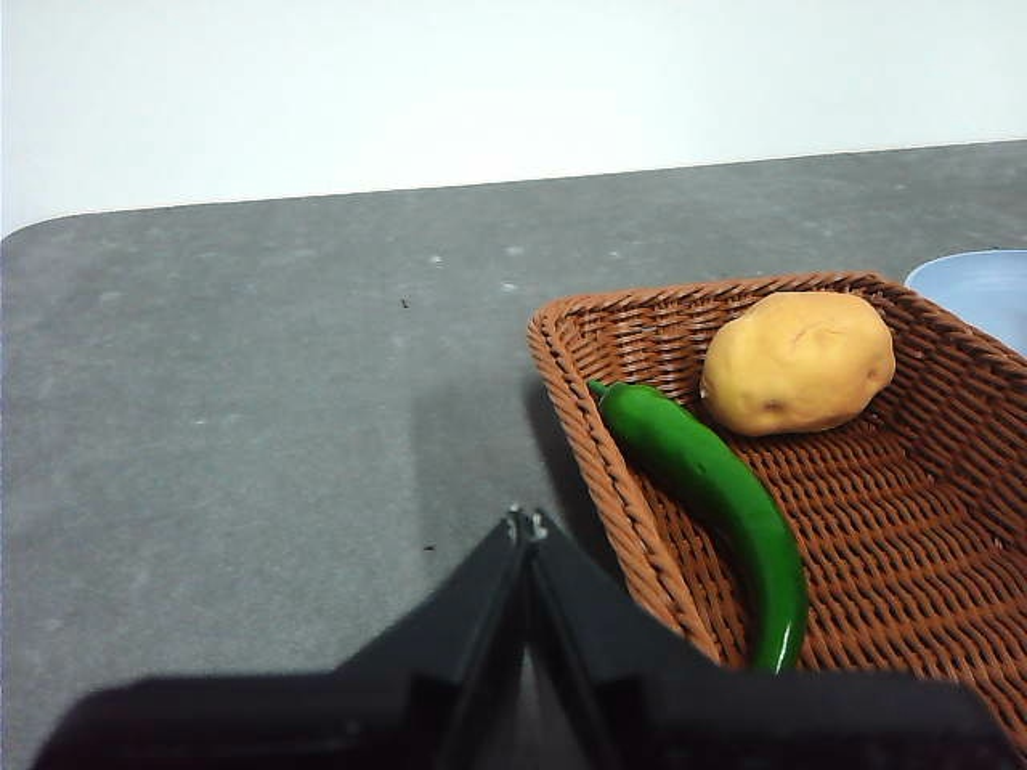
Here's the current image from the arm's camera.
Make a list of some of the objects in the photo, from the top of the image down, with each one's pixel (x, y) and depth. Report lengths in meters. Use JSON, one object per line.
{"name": "light blue plate", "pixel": [987, 289], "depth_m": 0.477}
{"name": "yellow potato", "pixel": [793, 361], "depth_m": 0.307}
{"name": "green chili pepper", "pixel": [682, 454], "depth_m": 0.289}
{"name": "brown wicker basket", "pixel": [907, 517], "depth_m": 0.295}

